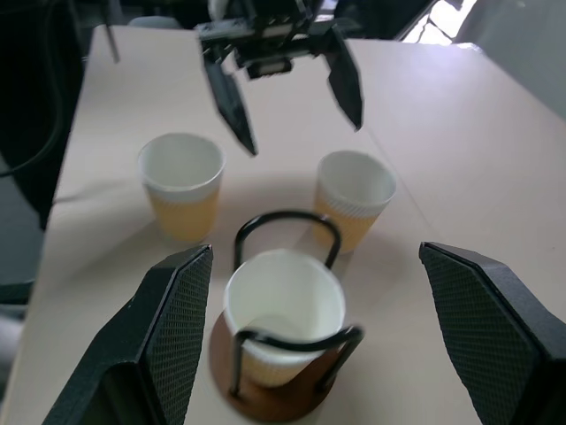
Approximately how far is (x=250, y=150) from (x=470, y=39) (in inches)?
44.63

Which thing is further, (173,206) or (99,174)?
(99,174)

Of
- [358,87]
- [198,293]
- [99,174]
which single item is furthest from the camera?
[99,174]

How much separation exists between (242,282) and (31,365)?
171 millimetres

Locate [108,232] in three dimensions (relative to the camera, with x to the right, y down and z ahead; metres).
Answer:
(-0.164, 0.020, 0.330)

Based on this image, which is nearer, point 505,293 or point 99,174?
point 505,293

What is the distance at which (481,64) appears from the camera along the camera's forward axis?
75.9 cm

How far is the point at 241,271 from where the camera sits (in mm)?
222

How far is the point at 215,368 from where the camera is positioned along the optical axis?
0.26m

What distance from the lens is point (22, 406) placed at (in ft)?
0.76

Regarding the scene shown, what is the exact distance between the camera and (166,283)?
0.07 m

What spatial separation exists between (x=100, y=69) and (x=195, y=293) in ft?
1.74

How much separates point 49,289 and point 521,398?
0.33m

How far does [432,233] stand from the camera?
1.304ft

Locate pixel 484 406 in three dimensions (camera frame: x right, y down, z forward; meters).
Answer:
(0.043, 0.041, 0.072)

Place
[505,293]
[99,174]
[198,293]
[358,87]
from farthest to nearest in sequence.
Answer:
[99,174] → [358,87] → [198,293] → [505,293]

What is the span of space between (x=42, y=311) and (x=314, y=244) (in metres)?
0.24

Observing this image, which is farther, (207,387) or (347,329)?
(207,387)

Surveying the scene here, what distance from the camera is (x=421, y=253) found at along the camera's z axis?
10.5 cm

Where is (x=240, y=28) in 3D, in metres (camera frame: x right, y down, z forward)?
(-0.026, -0.120, 0.227)

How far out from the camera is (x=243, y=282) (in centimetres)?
23.0

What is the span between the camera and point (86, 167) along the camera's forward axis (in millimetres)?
380
